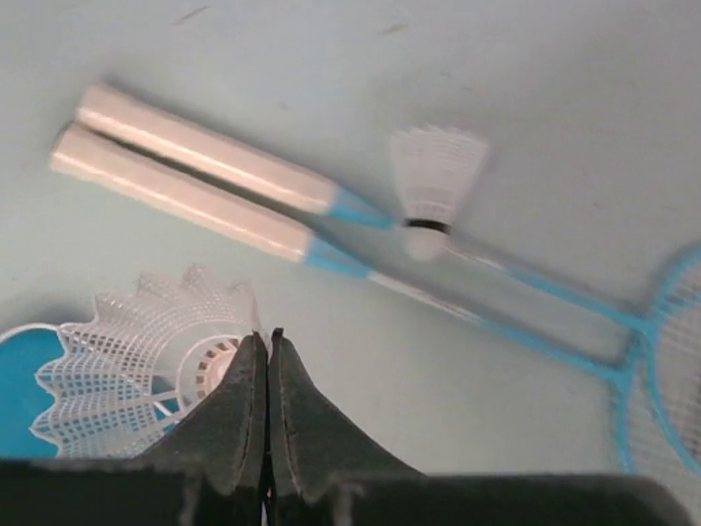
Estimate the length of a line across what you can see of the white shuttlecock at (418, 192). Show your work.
Physical size ≈ 6.6 cm
Edges: (404, 229), (446, 128)
Size in pixels = √((446 - 404)² + (229 - 128)²) = 109 px
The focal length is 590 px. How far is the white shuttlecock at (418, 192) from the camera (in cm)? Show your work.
Depth = focal length × physical size / size in pixels = 590 × 6.6 / 109 = 35.7 cm
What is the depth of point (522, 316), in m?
0.414
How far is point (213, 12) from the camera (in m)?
0.384
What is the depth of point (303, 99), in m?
0.392
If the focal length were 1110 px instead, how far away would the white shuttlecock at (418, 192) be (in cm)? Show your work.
Depth = focal length × physical size / size in pixels = 1110 × 6.6 / 109 = 67.2 cm
